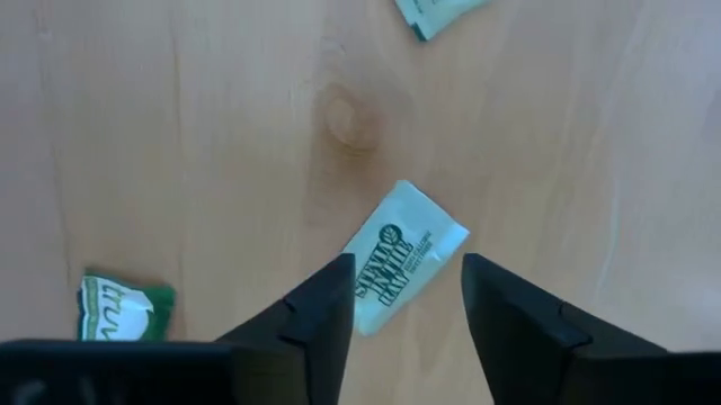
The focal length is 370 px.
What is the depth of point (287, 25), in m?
0.122
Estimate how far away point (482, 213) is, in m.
0.142
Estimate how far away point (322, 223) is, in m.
0.143
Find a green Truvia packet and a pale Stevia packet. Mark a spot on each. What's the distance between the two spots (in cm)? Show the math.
Green Truvia packet: at (126, 311), depth ≈ 15.0 cm
Pale Stevia packet: at (409, 237), depth ≈ 14.4 cm
Difference in the image plane ≈ 12.0 cm
Depth difference = 15.0 - 14.4 = 0.6 cm
Total distance = √(difference in the image plane² + depth difference²) = √(12.0² + 0.6²) = 12.0 cm
